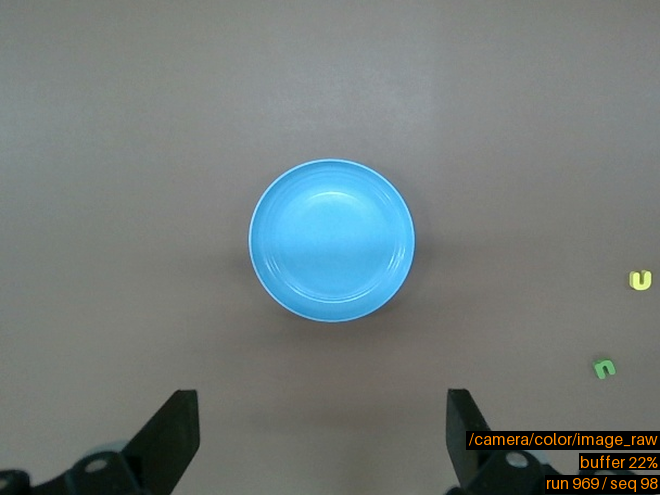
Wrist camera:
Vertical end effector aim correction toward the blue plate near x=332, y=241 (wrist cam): up
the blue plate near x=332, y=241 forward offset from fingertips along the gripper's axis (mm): 358
